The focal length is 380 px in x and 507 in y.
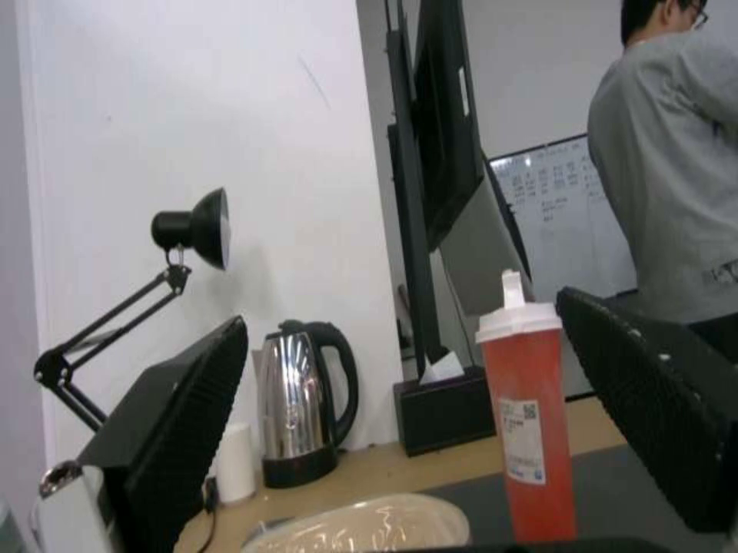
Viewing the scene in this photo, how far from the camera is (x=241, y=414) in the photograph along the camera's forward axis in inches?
34.74

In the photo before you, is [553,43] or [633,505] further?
[553,43]

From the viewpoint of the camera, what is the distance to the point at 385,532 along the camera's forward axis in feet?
1.230

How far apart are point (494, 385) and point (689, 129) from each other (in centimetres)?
110.8

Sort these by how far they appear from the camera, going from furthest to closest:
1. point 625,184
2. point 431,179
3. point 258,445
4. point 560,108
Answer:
point 560,108
point 625,184
point 431,179
point 258,445

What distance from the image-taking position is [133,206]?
0.917 metres

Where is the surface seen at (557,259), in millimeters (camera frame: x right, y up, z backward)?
(1415, 124, -2816)

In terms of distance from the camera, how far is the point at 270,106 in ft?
3.002

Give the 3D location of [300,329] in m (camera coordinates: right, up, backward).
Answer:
(-0.141, -0.073, -0.774)

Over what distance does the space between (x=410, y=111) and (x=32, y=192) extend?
0.961 m

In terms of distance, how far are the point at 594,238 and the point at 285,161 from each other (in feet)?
8.805

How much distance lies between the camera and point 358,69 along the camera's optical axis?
910 mm

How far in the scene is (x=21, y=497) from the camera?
33.01 inches

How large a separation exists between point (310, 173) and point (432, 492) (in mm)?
595

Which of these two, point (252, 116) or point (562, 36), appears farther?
point (562, 36)

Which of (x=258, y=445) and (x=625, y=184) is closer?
(x=258, y=445)

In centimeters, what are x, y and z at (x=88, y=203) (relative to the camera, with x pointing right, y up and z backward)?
(-69.4, 14.5, -92.1)

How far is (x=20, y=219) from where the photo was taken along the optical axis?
881 mm

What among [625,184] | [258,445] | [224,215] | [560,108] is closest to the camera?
[224,215]

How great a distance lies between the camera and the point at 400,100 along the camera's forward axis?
1030mm

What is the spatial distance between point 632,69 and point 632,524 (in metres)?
1.110

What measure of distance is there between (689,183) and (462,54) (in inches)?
30.06

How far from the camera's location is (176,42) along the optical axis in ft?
3.064
